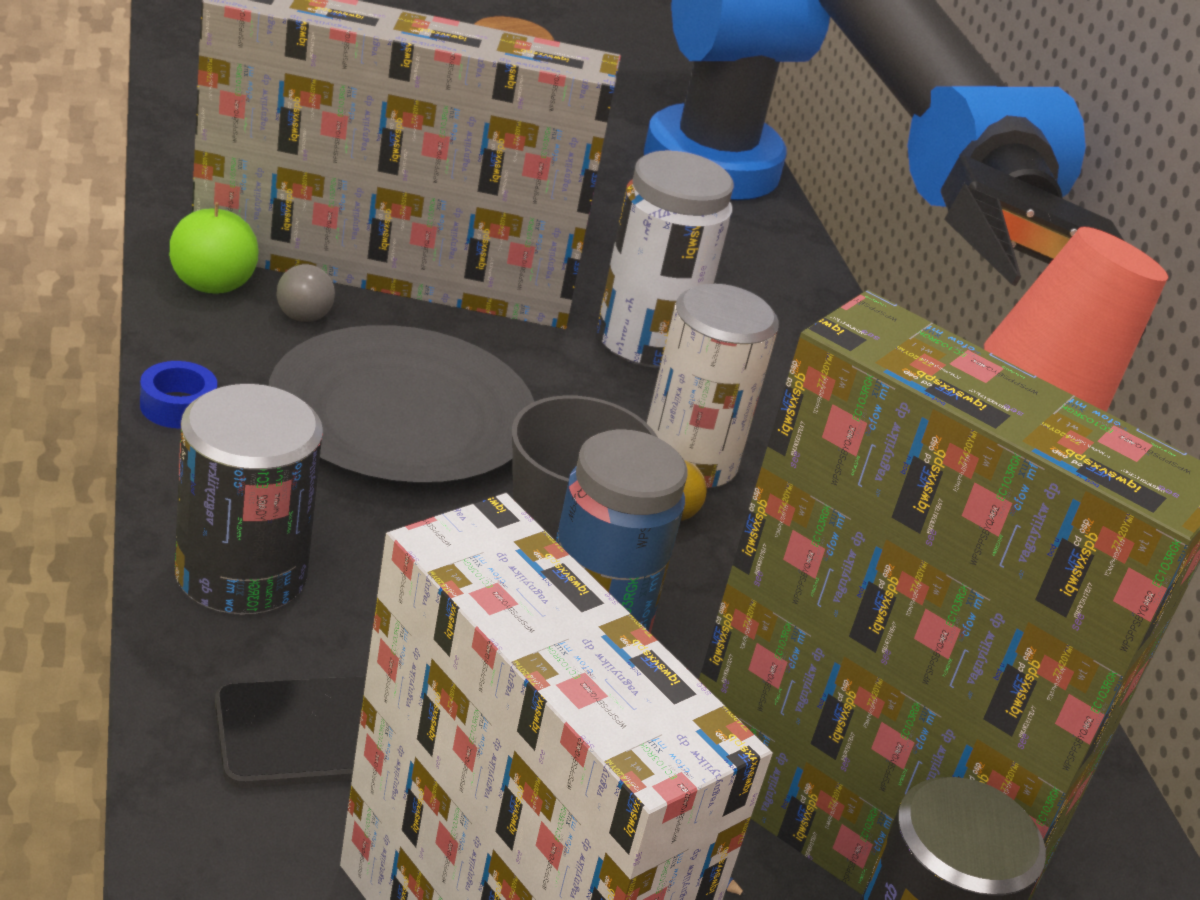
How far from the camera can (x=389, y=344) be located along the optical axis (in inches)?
46.02

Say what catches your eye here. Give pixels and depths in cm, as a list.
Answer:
- box (403, 149): 117.6 cm

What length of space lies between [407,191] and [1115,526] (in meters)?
0.64

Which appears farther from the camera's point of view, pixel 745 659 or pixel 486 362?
pixel 486 362

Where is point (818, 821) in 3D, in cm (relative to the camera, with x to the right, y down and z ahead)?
(11.0, 18.8, 86.4)

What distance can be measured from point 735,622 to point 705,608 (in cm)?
17.9

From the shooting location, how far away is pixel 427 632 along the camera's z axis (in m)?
0.69

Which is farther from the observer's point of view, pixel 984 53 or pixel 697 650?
pixel 984 53

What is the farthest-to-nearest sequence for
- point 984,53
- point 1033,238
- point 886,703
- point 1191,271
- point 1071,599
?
point 984,53
point 1191,271
point 1033,238
point 886,703
point 1071,599

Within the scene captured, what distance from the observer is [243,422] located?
2.976 ft

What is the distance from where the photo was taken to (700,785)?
0.62 metres

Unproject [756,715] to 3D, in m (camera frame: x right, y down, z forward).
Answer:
(0.079, 0.134, 0.862)

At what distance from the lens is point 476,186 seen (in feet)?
3.90

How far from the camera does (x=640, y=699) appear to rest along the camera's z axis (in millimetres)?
648

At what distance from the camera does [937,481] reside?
29.16 inches

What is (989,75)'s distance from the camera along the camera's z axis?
132.7cm

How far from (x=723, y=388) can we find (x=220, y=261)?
0.36 metres

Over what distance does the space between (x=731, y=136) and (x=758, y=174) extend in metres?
0.04
